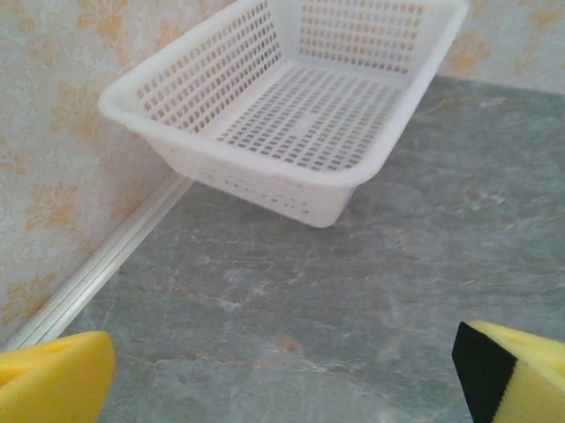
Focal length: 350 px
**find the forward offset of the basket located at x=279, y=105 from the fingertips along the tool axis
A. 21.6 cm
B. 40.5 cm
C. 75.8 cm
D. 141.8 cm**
B.

